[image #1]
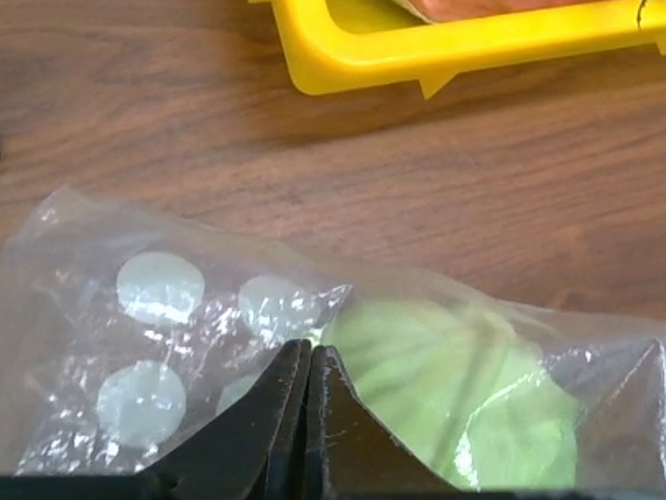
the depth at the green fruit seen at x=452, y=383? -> Approximately 17.7 cm
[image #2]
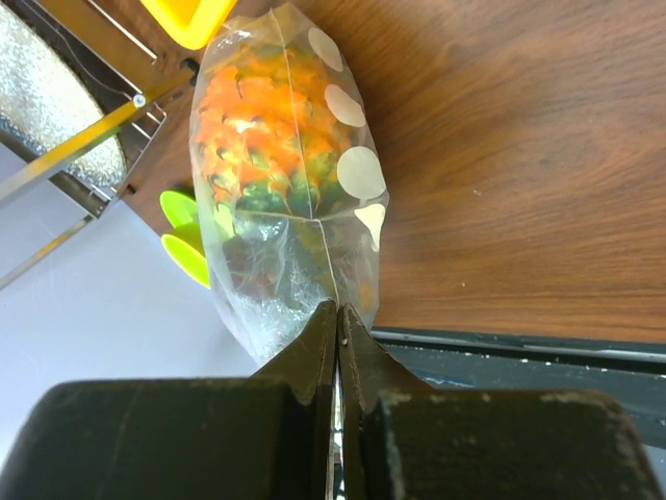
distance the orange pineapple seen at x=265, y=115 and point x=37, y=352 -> Approximately 68.7 cm
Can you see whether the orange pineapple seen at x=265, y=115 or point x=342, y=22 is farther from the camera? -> Point x=342, y=22
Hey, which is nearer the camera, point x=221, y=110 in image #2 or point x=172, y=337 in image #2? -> Point x=221, y=110 in image #2
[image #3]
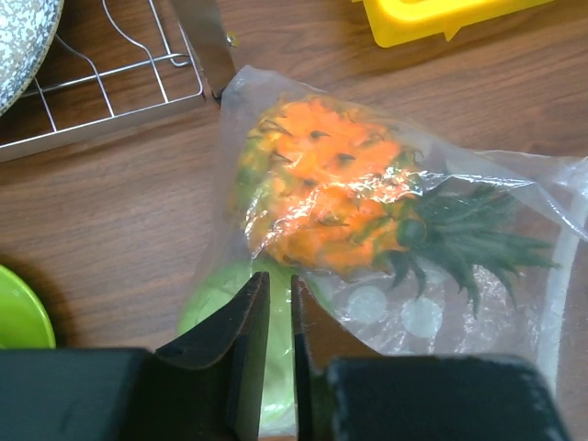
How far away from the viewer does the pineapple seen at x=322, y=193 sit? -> Approximately 18.6 cm
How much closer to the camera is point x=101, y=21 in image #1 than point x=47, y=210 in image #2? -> 45.6 cm
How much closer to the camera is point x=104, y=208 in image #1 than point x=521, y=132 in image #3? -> 5.2 cm
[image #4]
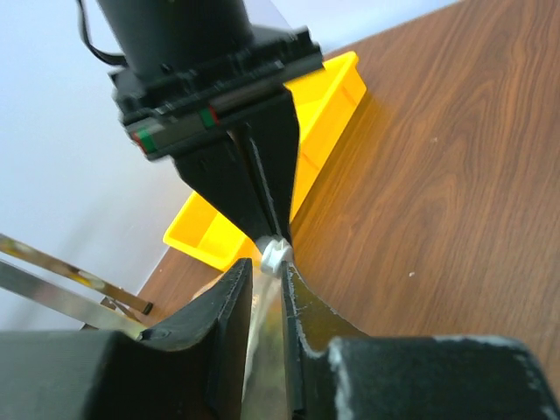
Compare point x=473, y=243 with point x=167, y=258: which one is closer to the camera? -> Point x=473, y=243
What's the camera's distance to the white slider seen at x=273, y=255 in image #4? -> Approximately 15.7 cm
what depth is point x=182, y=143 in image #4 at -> Approximately 12.4 cm
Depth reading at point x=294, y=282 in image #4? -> Approximately 11.4 cm
